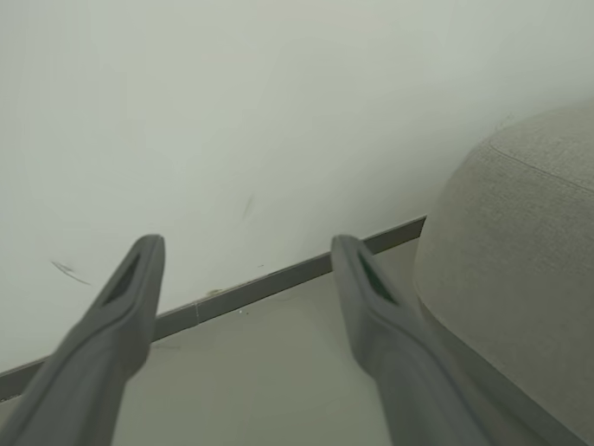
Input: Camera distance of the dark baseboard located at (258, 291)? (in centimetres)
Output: 75.0 cm
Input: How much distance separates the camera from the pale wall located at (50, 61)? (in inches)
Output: 16.8 in
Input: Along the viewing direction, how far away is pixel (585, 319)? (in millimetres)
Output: 402 mm
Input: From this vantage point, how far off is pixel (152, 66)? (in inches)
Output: 19.1 in
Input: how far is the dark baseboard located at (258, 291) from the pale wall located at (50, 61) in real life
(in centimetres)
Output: 48.1 cm
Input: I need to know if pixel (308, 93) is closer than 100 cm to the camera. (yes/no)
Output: Yes
